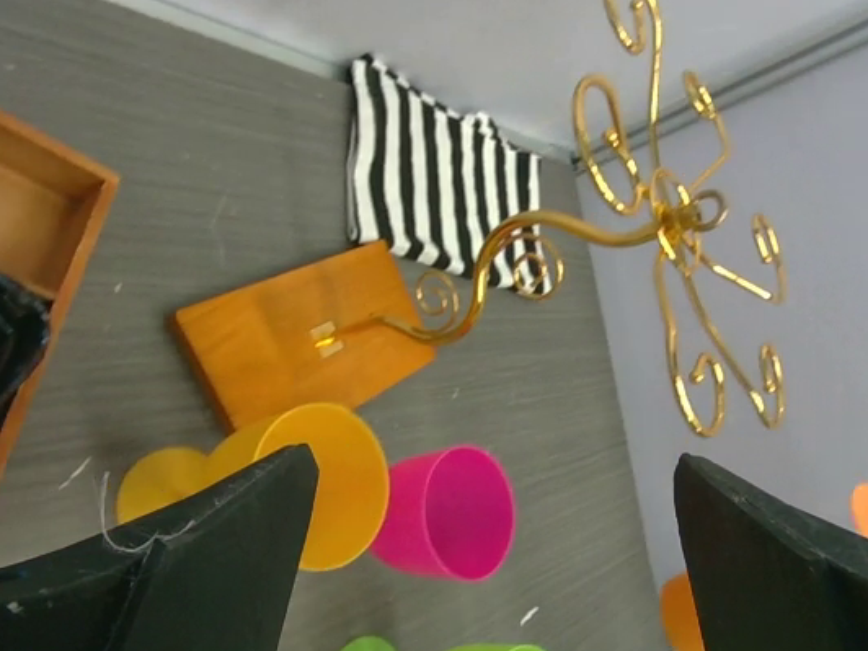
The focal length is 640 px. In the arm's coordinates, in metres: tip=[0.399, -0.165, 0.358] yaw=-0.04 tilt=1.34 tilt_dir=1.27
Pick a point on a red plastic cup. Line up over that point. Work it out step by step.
Red plastic cup: at (449, 524)
Going straight down, the gripper lands at: (48, 547)
Error right in the image ~ 0.205 m
Error up in the image ~ 0.026 m
Image right, in the arm's axes = (cos(yaw), sin(yaw)) = (cos(-0.04), sin(-0.04)) = (0.999, -0.040)
Image up, in the arm's axes = (-sin(yaw), cos(yaw)) = (0.040, 0.999)
Move = error right * image right + error up * image up = 0.205 * (0.999, -0.040) + 0.026 * (0.040, 0.999) = (0.206, 0.018) m
Target = tip + move = (0.399, -0.165) + (0.206, 0.018) = (0.605, -0.147) m
Length of the move = sqrt(0.206**2 + 0.018**2) = 0.207 m
Lined up before moving (within 0.02 m)? 0.207 >= 0.02, so no
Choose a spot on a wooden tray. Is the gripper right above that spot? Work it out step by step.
Wooden tray: at (48, 196)
Going straight down, the gripper lands at: (48, 547)
Error right in the image ~ -0.048 m
Error up in the image ~ 0.207 m
Image right, in the arm's axes = (cos(yaw), sin(yaw)) = (cos(-0.04), sin(-0.04)) = (0.999, -0.040)
Image up, in the arm's axes = (-sin(yaw), cos(yaw)) = (0.040, 0.999)
Move = error right * image right + error up * image up = -0.048 * (0.999, -0.040) + 0.207 * (0.040, 0.999) = (-0.040, 0.209) m
Target = tip + move = (0.399, -0.165) + (-0.040, 0.209) = (0.359, 0.044) m
Length of the move = sqrt((-0.040)**2 + 0.209**2) = 0.213 m
Lined up (within 0.02 m)? 0.213 >= 0.02, so no
